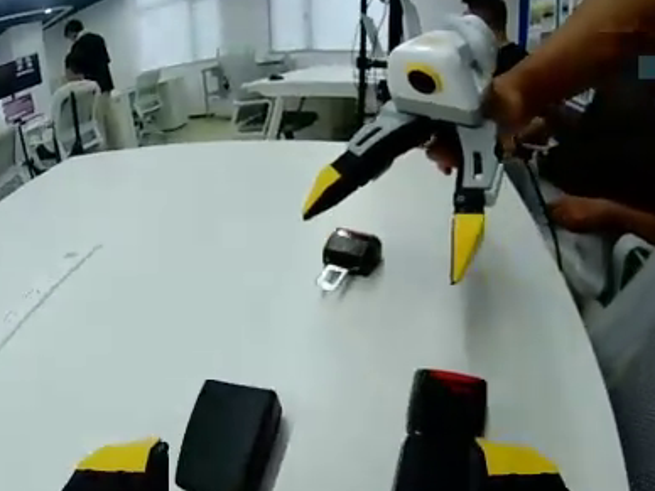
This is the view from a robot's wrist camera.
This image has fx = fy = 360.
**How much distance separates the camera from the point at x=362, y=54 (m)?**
1.59

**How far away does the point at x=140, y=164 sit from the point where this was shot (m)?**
0.69

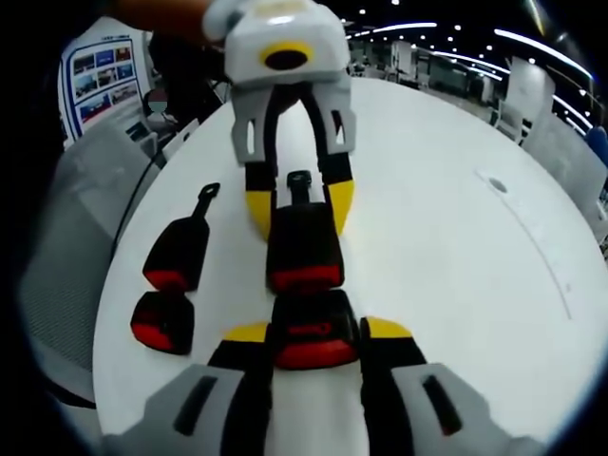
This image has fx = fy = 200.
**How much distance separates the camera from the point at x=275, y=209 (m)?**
0.16

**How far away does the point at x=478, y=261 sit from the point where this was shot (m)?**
0.14

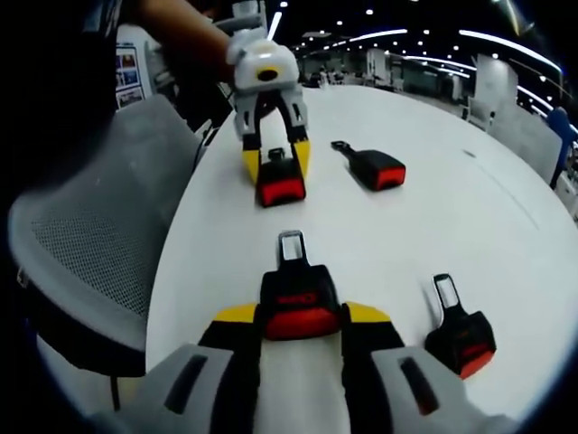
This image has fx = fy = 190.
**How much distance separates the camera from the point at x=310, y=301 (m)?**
0.11

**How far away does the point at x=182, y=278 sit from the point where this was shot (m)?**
0.15

